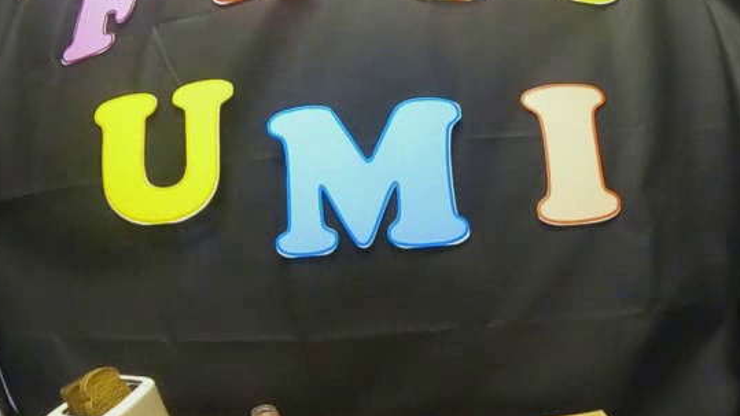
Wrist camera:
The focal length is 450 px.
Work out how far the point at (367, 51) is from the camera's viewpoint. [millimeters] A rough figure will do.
Roughly 821 mm.
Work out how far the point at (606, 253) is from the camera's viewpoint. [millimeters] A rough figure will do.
Roughly 724 mm.
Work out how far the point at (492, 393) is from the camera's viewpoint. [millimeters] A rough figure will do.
Roughly 726 mm.
